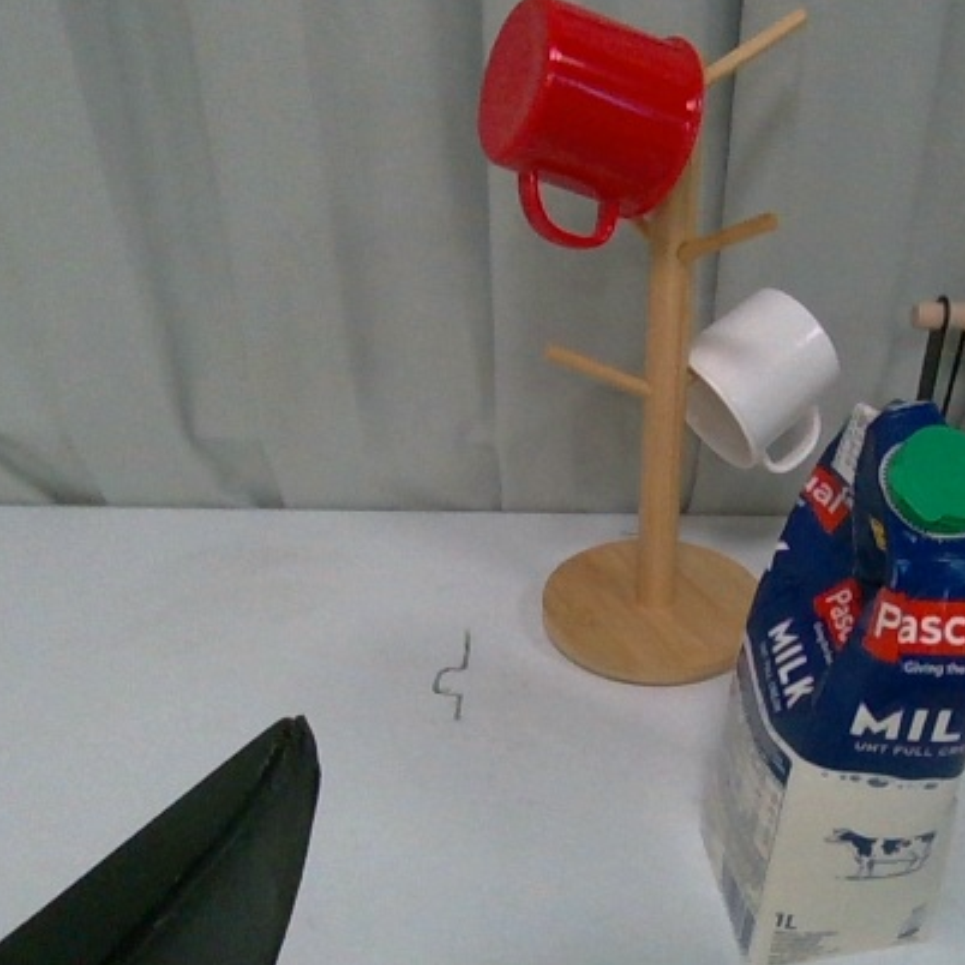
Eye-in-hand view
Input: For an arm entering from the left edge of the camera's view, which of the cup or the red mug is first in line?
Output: the red mug
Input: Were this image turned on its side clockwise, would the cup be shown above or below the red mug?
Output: below
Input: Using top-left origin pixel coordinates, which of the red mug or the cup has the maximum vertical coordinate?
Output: the cup
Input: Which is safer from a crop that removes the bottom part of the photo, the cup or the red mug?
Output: the red mug
